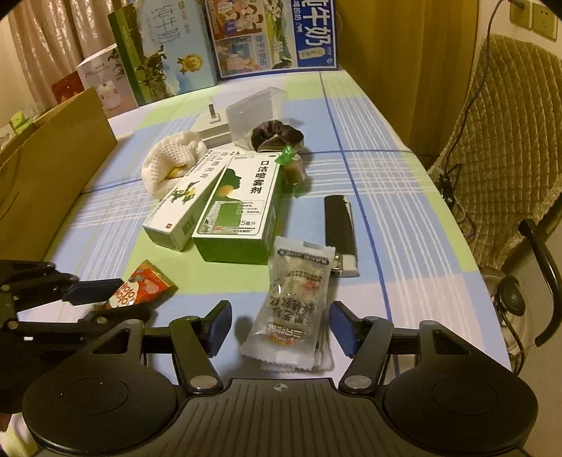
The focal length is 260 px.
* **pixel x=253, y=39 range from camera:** 45.7 centimeters.
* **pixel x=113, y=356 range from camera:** 5.9 centimeters.
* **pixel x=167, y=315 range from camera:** 18.7 centimeters.
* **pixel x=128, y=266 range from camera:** 22.3 centimeters.
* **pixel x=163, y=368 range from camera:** 15.5 centimeters.
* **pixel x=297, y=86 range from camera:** 45.2 centimeters.
